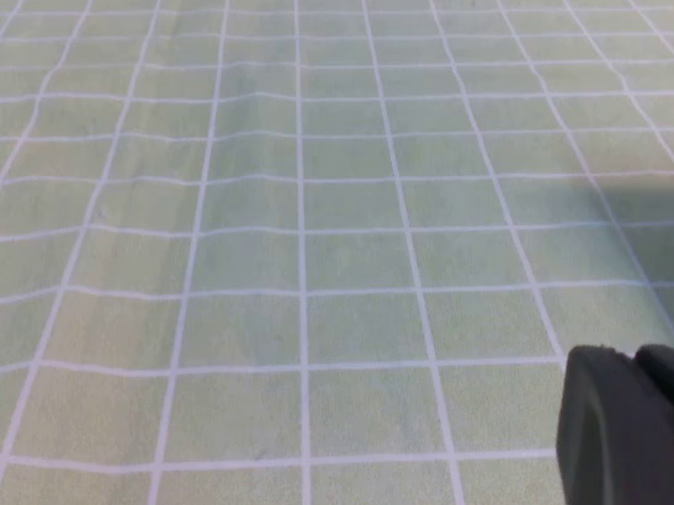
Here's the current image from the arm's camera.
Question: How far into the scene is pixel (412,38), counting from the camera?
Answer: 0.490 m

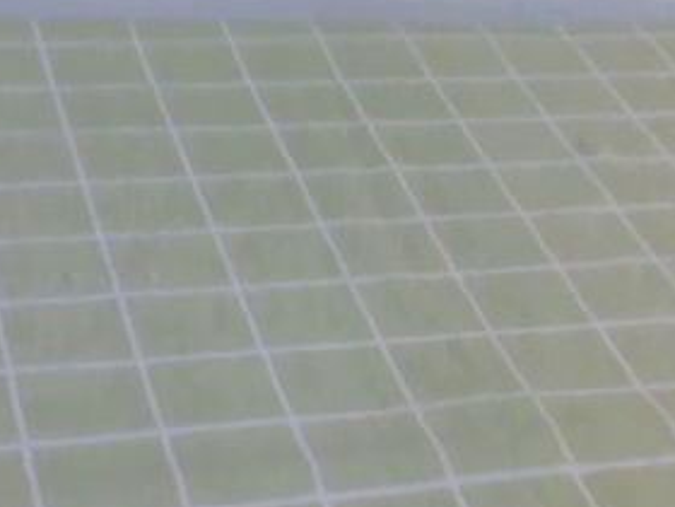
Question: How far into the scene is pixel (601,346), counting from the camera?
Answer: 0.587 m

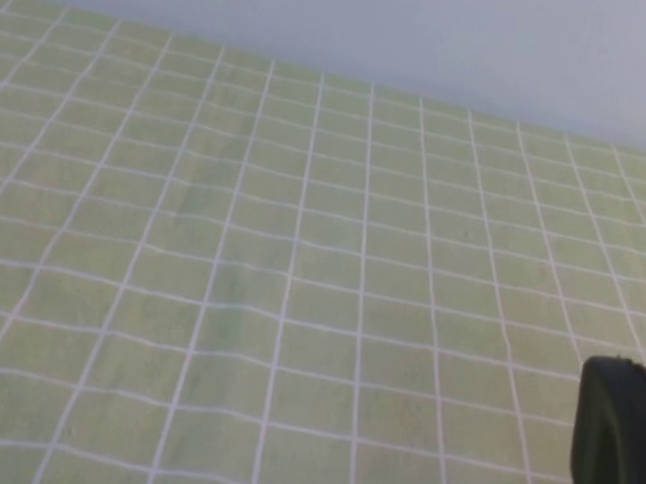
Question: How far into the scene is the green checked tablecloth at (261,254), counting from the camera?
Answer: 0.519 m

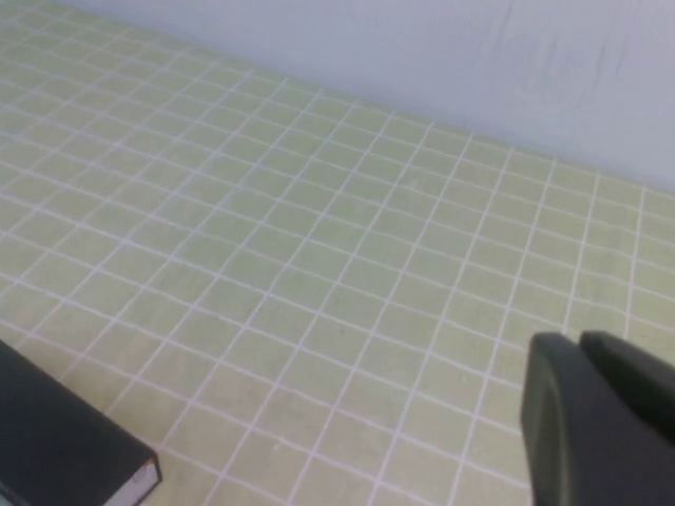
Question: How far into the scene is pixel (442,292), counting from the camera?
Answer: 0.603 m

